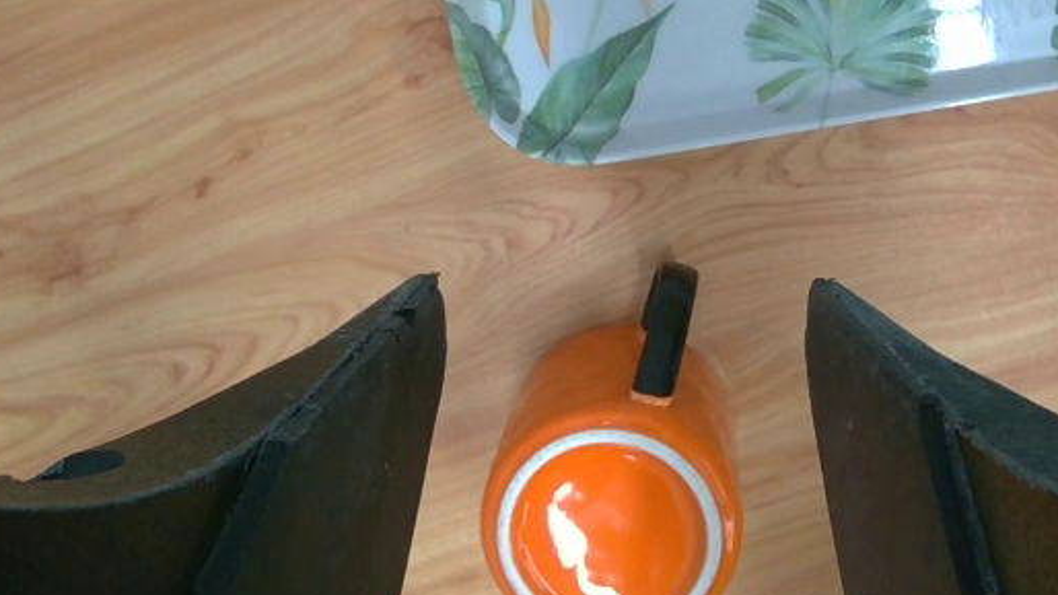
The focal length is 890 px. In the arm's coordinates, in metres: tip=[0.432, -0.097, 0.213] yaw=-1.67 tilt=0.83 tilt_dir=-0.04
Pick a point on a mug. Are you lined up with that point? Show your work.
Mug: at (612, 513)
Going straight down, the gripper lands at: (655, 202)
Offset right in the picture ≈ -0.009 m
Offset up in the picture ≈ -0.090 m
Picture right, in the arm's axes = (cos(yaw), sin(yaw)) = (cos(-1.67), sin(-1.67)) = (-0.099, -0.995)
Picture up, in the arm's axes = (-sin(yaw), cos(yaw)) = (0.995, -0.099)
Move = offset right * picture right + offset up * picture up = -0.009 * (-0.099, -0.995) + (-0.090) * (0.995, -0.099) = (-0.089, 0.018) m
New position = tip + move = (0.432, -0.097) + (-0.089, 0.018) = (0.343, -0.079) m
Distance to move = sqrt((-0.089)^2 + 0.018^2) = 0.091 m
Lined up (within 0.02 m)? 0.091 >= 0.02, so no
